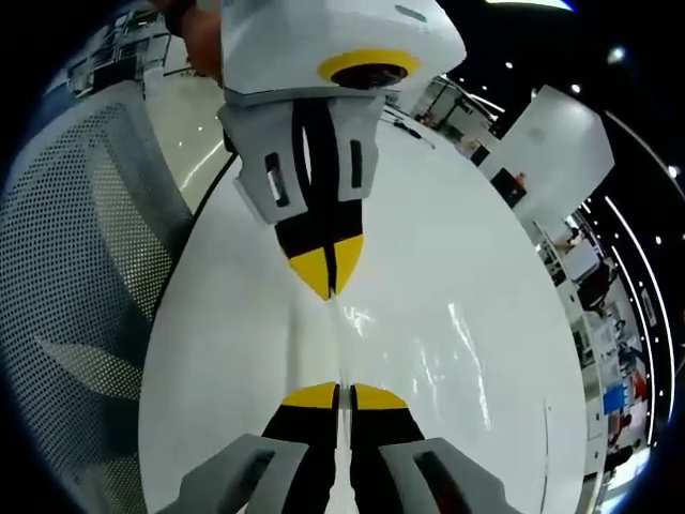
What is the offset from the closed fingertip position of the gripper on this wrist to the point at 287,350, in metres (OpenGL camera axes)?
(-0.055, -0.005, -0.036)

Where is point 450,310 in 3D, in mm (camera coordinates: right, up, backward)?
(137, -48, -267)

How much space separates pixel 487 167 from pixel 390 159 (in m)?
2.48

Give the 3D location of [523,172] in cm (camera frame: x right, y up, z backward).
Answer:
(193.4, 107.2, -167.3)

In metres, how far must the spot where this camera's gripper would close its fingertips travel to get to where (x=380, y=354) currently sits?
0.07

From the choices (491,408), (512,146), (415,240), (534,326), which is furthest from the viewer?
(512,146)

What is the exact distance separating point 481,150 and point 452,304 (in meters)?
2.93

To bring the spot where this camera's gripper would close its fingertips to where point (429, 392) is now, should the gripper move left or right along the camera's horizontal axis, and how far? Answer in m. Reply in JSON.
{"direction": "right", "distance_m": 0.074}

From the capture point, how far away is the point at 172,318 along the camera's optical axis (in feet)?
0.44

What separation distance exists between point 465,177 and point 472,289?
0.68m

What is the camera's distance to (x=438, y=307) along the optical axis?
0.26 metres

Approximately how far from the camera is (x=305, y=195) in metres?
0.11

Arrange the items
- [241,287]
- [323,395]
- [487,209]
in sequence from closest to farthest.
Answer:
[323,395] < [241,287] < [487,209]

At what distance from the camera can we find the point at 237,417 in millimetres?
120

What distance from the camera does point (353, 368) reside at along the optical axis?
0.18m

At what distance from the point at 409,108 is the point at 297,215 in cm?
605.7

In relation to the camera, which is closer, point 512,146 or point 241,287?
point 241,287

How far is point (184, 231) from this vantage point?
0.621 ft

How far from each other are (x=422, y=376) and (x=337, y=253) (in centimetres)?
15.3

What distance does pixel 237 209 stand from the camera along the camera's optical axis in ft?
0.71

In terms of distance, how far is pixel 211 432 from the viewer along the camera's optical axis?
0.344ft

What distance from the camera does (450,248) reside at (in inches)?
13.93

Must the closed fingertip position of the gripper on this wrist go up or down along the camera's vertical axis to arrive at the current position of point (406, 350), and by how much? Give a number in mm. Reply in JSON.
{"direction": "down", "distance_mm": 21}

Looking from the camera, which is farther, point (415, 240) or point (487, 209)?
point (487, 209)

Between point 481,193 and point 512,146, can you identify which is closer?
point 481,193

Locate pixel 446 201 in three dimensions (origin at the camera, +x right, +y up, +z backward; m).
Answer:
(0.244, 0.168, -0.477)

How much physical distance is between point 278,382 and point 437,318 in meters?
0.19
